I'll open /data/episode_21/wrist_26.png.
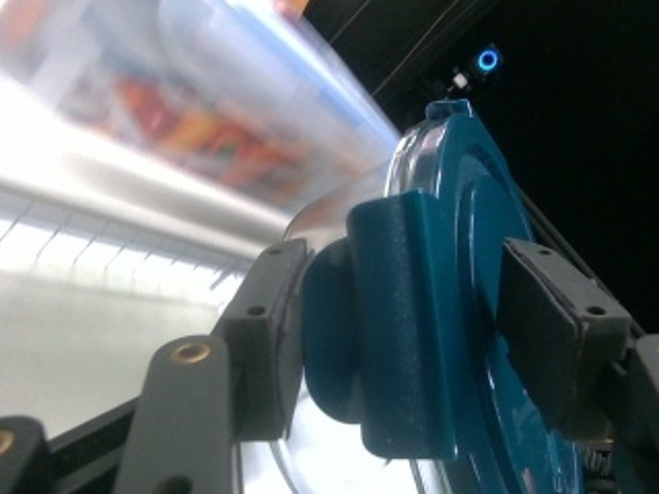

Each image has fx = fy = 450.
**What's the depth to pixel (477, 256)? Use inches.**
4.2 inches, roughly.

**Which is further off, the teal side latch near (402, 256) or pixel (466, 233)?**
Probably pixel (466, 233).

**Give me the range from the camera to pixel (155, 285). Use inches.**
It's about 16.1 inches away.

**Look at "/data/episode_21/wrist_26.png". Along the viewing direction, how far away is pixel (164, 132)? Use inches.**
Approximately 6.3 inches.

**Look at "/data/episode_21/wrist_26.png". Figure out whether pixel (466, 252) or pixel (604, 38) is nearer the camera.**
Pixel (466, 252) is nearer the lens.

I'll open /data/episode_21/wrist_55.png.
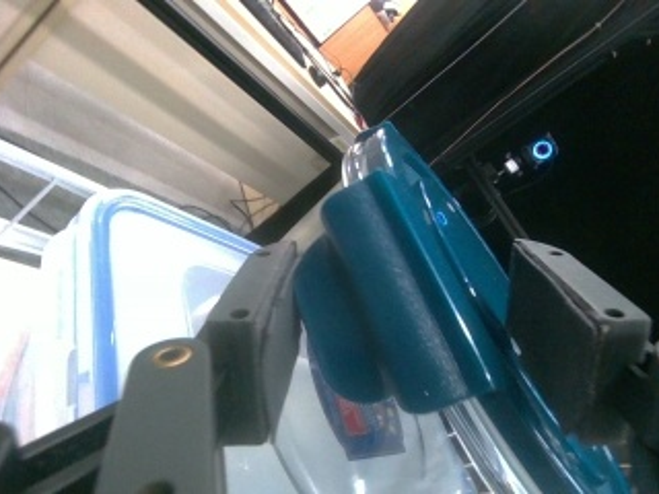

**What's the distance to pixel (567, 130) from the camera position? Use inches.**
Somewhere near 50.5 inches.

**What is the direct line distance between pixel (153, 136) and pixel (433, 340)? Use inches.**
Just about 64.0 inches.

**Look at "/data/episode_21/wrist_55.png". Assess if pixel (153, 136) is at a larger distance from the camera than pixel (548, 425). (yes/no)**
yes

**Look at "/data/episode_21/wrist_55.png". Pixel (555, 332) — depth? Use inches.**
Depth: 3.1 inches.

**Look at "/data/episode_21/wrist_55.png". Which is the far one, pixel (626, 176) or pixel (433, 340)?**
Pixel (626, 176), it's more distant.

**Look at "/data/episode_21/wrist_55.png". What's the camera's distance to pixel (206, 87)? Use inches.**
Looks like 56.2 inches.

